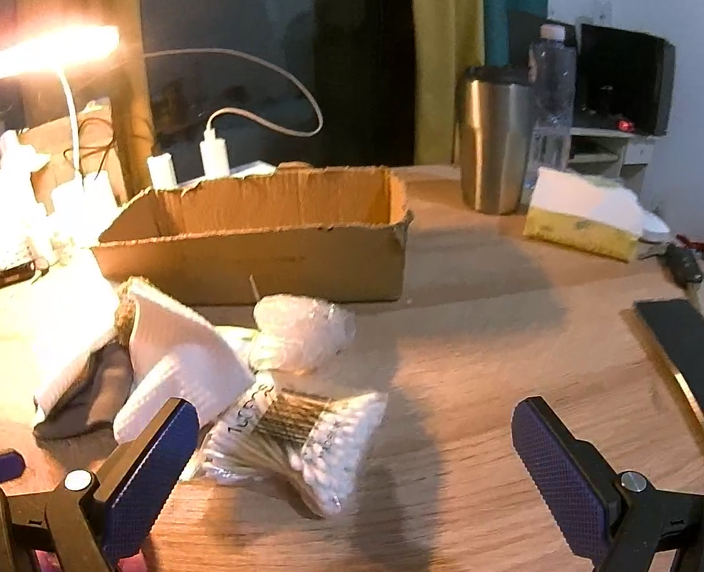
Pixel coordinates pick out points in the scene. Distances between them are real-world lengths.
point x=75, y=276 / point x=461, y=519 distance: 43.6 cm.
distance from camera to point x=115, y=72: 46.9 cm.
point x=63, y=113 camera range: 45.0 cm.
